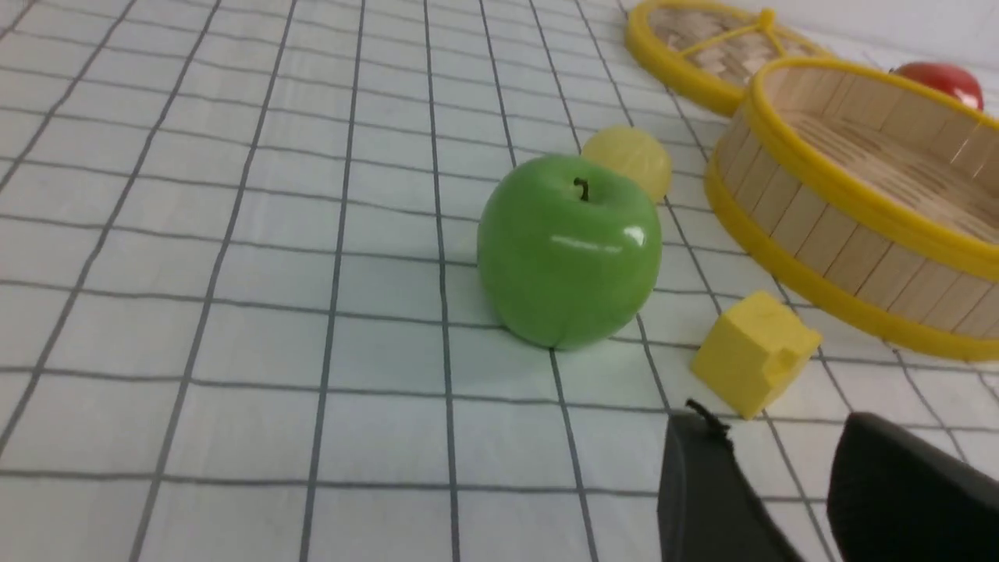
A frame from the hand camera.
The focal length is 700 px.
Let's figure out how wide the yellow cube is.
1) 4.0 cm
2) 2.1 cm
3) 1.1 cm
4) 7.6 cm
1
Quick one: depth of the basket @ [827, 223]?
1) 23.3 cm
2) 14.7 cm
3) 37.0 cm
3
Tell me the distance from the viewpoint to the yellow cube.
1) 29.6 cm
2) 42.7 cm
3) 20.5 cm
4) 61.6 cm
1
